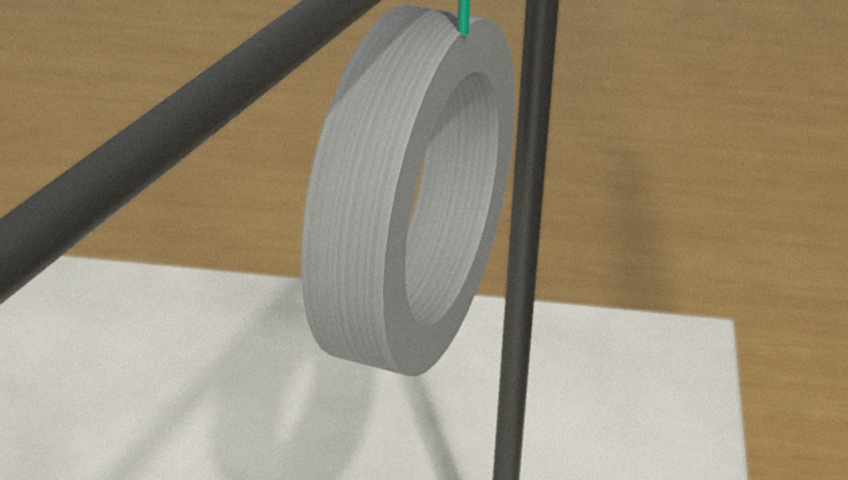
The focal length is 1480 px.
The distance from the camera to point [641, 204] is 266.7 cm.
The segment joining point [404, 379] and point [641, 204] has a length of 197.6 cm.
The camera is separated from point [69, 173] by 24.5 cm.
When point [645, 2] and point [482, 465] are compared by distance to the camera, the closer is point [482, 465].
